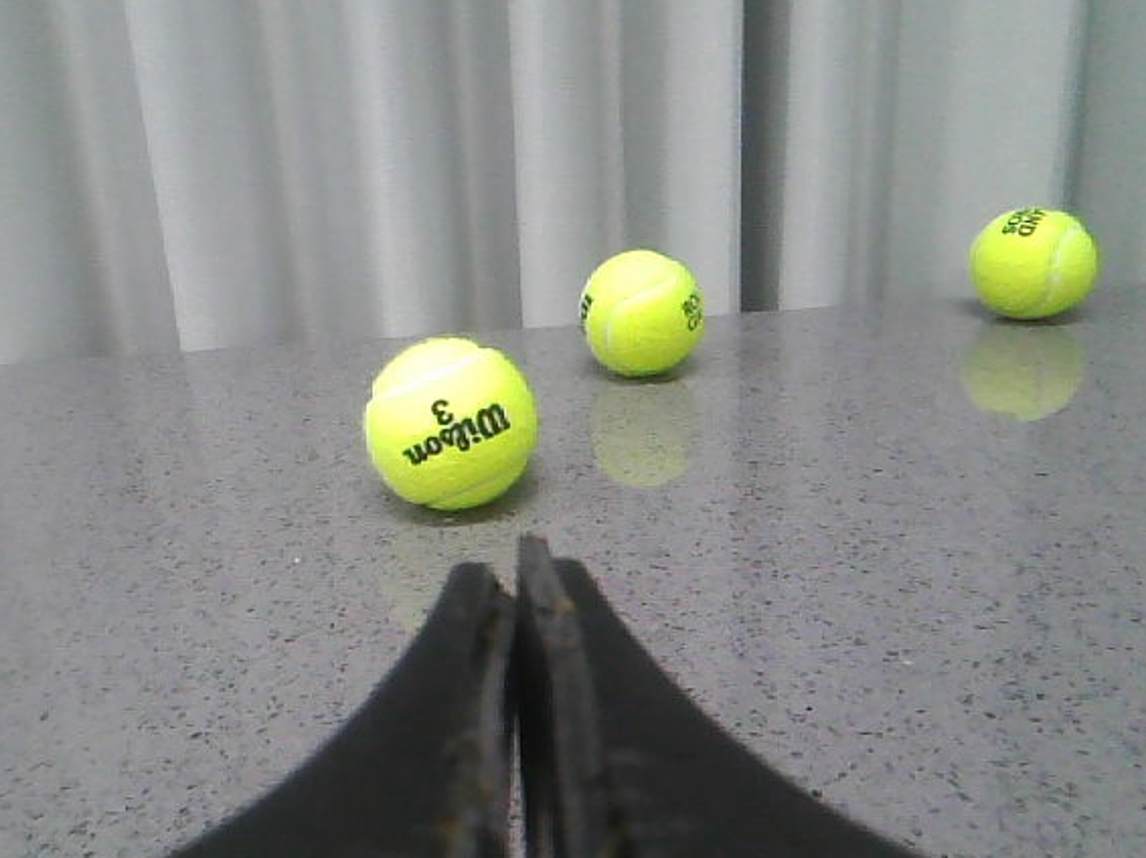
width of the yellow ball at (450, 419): 65 mm
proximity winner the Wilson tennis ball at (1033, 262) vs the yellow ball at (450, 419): The yellow ball
